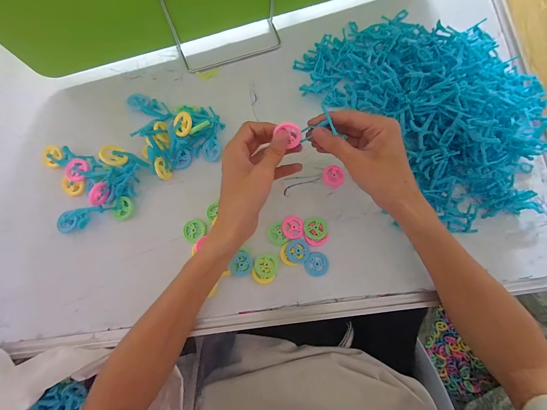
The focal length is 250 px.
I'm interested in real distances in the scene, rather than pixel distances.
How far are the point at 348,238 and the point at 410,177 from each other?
0.13m

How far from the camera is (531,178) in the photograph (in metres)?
0.35

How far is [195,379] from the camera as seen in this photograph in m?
0.46

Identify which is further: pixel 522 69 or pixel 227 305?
pixel 522 69

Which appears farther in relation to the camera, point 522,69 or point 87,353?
point 522,69

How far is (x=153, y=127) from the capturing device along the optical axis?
1.078 ft

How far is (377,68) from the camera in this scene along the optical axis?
352 millimetres

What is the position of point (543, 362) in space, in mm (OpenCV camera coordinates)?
(271, 158, 253)

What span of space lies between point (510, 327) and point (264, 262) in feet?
0.87

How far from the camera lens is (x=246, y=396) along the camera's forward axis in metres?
0.35

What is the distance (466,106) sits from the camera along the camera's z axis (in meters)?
0.29

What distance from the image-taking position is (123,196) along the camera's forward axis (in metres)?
0.33

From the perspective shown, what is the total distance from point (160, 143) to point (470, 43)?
449 millimetres

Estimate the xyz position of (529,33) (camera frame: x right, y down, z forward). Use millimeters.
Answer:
(1036, -696, 1021)

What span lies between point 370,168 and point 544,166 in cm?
30.6

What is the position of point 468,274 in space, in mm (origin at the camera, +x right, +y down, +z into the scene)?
(198, 71, 256)

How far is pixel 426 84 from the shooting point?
34.3 cm

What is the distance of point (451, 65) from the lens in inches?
13.23

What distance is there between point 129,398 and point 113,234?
0.628 feet

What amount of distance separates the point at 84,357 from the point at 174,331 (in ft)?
0.39

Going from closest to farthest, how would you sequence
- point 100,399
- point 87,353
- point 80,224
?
point 100,399 < point 87,353 < point 80,224

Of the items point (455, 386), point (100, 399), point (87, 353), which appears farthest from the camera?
point (455, 386)

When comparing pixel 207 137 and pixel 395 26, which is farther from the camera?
pixel 395 26
